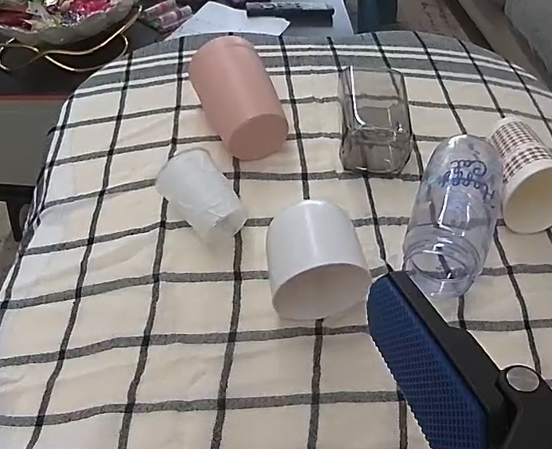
Q: Depth comparison between the small translucent cup at (201, 192) and the coffee table at (29, 75): which is farther?
A: coffee table
Q: Tell me if the pink cup at (240, 100) is nearer to the camera than 60 cm.
A: yes
Q: From the camera's viewpoint, is the patterned paper cup at (530, 175) closer in than the checked tablecloth at (172, 434)?
A: no
Q: Say the depth of the point at (309, 81). [cm] Digits only.
A: 52.3
Q: Which of the point at (280, 117) and the white cup at (315, 262) is the camera farther from?
A: point at (280, 117)
Q: The point at (252, 298) is how far from the camera (cm)? Digits only.
A: 35.6
Q: which one is more distant the point at (160, 19) or the point at (170, 280)
A: point at (160, 19)
